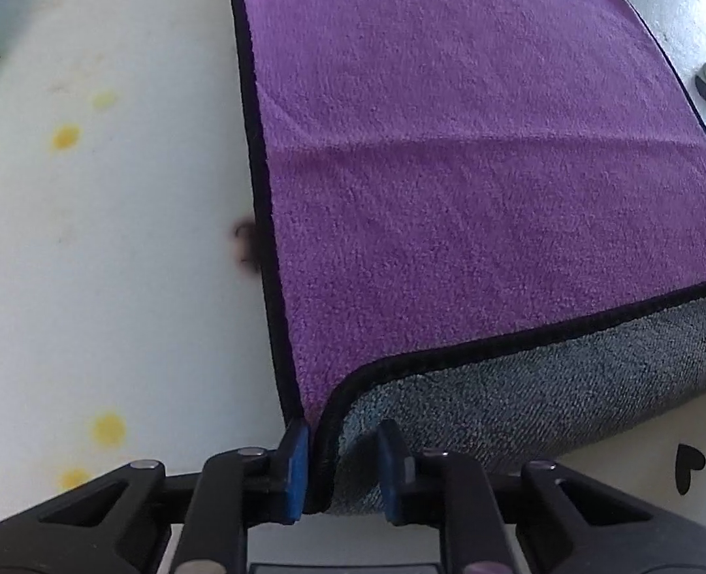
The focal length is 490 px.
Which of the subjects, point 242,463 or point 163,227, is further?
point 163,227

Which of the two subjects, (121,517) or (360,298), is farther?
(360,298)

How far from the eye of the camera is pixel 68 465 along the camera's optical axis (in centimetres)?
15.1

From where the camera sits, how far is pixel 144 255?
18.1cm

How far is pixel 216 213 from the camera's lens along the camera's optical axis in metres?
0.19

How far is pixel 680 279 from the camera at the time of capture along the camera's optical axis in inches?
8.26

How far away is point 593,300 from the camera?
0.20m

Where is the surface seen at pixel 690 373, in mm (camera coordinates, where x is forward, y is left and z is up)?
(180, -153, -37)

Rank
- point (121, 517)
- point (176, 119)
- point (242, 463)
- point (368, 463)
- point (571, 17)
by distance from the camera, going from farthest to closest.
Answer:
point (571, 17) > point (176, 119) > point (368, 463) > point (242, 463) > point (121, 517)

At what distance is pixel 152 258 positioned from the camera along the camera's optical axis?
0.18 m

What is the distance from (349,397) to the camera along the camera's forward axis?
145 millimetres

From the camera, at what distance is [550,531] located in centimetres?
7.2

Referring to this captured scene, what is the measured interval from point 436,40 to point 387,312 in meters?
0.15

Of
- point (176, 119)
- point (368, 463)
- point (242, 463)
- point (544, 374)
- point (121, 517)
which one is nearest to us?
point (121, 517)

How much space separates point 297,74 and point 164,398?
0.15 meters

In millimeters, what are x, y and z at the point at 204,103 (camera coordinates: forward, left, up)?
(207, 68, 85)

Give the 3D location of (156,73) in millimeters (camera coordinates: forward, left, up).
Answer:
(209, 95, 106)

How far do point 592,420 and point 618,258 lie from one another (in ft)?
0.27

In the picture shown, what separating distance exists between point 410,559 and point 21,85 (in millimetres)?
291

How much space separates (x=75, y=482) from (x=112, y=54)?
20.5 cm

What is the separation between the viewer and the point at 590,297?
0.20 metres

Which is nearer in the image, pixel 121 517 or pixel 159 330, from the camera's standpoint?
pixel 121 517
